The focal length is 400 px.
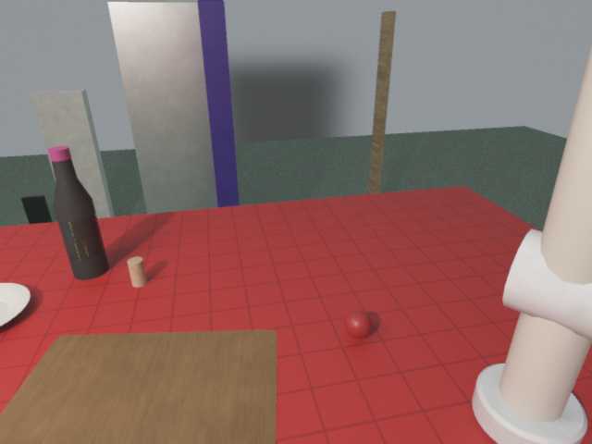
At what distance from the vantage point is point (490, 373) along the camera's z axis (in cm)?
46.3

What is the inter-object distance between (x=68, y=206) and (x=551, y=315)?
2.211 ft

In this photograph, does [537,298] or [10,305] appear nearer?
[537,298]

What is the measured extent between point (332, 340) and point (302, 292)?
123mm

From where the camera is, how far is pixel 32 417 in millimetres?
453

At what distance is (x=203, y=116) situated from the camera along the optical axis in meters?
1.653

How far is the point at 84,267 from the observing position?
0.694 metres

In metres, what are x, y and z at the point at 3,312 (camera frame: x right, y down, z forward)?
(-0.457, 0.141, 0.619)

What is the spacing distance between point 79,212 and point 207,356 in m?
0.332

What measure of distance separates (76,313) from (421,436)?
52.6 centimetres

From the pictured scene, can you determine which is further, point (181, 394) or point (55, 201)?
point (55, 201)

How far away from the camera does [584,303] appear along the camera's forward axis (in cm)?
33.0

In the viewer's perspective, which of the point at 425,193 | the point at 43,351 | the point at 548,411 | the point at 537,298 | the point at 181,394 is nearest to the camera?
the point at 537,298

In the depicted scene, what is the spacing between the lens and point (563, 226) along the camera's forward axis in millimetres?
320

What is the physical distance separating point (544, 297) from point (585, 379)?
0.808ft

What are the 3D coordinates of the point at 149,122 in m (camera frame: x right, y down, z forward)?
(-0.599, -0.406, 1.619)

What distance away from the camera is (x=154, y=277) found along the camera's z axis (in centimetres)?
71.3

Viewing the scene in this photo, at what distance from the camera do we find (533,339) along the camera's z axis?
1.245ft

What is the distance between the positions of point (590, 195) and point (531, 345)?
165 millimetres

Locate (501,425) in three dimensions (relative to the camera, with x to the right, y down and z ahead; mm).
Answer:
(212, 210, 408)

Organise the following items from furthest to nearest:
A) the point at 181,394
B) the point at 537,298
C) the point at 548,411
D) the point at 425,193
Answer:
the point at 425,193 > the point at 181,394 > the point at 548,411 > the point at 537,298

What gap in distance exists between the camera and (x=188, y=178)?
1752 millimetres

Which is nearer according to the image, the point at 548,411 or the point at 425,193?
the point at 548,411
